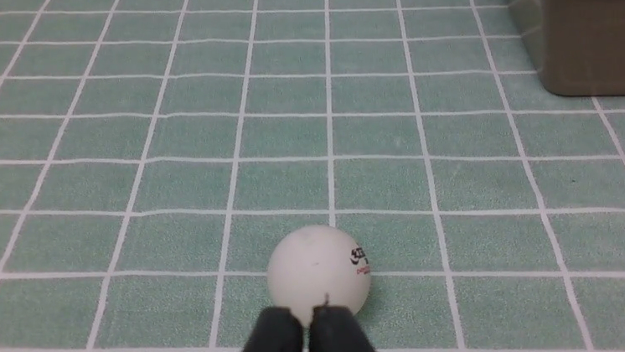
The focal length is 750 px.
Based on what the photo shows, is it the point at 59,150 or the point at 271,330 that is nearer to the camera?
the point at 271,330

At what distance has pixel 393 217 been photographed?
0.33 m

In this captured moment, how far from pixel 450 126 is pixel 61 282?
19.9cm

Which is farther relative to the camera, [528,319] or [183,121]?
[183,121]

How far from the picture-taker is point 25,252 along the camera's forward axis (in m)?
0.32

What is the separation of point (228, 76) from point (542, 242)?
194 mm

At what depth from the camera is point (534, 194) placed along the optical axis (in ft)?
1.12

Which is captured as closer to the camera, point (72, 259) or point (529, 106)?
point (72, 259)

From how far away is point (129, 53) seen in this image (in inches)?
17.33

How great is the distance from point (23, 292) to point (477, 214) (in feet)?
0.63

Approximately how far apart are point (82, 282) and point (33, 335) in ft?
0.10

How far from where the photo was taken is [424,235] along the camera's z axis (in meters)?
0.32

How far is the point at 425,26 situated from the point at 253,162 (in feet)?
0.53

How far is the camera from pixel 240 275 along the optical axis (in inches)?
12.04

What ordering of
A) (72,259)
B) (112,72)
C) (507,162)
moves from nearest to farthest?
(72,259) → (507,162) → (112,72)

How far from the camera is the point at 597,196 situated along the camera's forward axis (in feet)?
1.12

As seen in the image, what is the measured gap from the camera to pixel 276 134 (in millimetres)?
378

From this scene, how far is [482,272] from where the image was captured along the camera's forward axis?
12.04 inches

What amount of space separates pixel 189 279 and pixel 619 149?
0.695 feet

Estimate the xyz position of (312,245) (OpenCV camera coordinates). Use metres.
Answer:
(0.000, 0.026, 0.276)

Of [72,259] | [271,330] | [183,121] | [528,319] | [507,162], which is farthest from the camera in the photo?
[183,121]

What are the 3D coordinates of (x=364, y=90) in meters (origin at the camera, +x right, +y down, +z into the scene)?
(0.028, -0.046, 0.408)

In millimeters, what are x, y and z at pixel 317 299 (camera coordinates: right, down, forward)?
(2, 44, 269)
